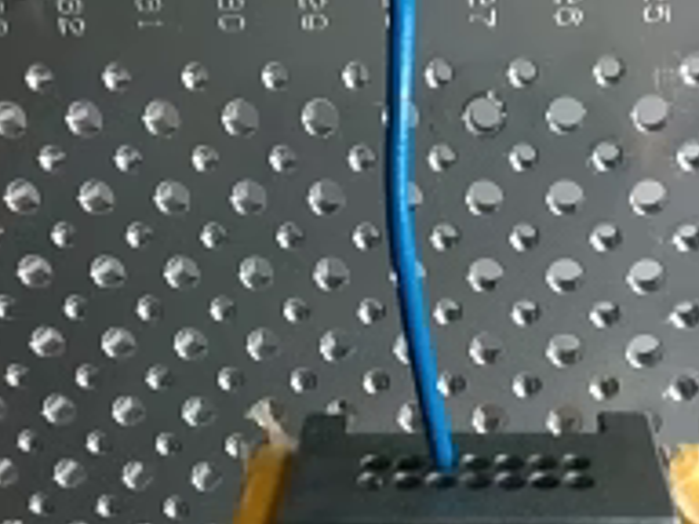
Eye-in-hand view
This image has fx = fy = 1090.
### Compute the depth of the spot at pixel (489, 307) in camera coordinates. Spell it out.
Twenty-eight centimetres.

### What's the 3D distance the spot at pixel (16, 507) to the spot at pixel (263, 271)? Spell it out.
Eleven centimetres.

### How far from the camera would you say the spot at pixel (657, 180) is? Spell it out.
Twenty-six centimetres.

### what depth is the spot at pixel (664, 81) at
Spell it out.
Twenty-five centimetres.

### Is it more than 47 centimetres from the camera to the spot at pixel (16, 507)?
No.

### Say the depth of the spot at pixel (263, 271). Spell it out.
Twenty-nine centimetres.

